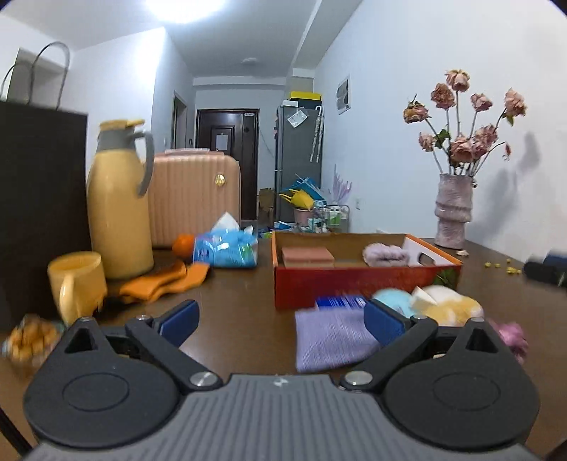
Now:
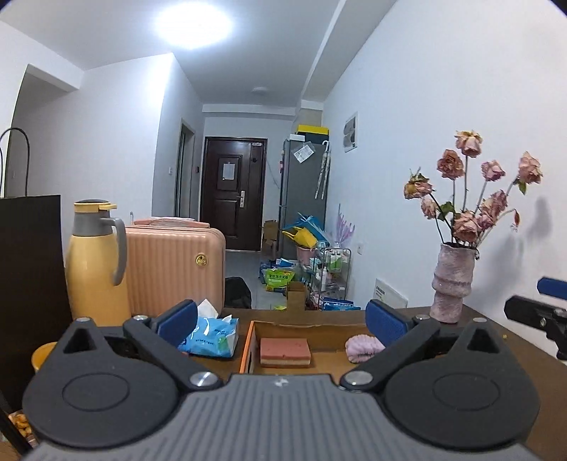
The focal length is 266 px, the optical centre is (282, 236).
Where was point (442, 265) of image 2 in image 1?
[442, 192]
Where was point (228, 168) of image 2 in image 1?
[221, 139]
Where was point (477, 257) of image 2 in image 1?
[475, 185]
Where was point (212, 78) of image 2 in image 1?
[203, 51]
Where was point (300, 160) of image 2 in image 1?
[294, 125]
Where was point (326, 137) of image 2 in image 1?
[319, 102]
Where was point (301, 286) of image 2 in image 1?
hidden
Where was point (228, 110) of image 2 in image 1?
[219, 82]
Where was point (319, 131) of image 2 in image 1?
[311, 97]
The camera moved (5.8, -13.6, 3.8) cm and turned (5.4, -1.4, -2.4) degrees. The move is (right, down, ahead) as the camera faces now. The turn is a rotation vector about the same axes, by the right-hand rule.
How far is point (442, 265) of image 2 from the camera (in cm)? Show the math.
Match in image 1: (442, 192)
Lens distortion: too large to triangulate
Depth by eye ~ 69.7 cm
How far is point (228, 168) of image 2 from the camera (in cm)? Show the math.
Match in image 1: (221, 139)
Lens distortion: too large to triangulate
Depth by eye ~ 471.2 cm
